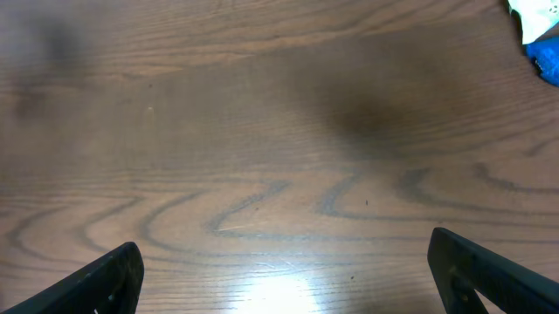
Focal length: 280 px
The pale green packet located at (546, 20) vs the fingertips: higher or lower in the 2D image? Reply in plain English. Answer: In the 2D image, the pale green packet located at (546, 20) appears higher than the fingertips.
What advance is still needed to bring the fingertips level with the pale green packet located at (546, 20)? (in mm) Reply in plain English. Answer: The approach depth from the fingertips to the pale green packet located at (546, 20) is about 256 millimetres.
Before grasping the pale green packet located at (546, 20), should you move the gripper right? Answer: yes
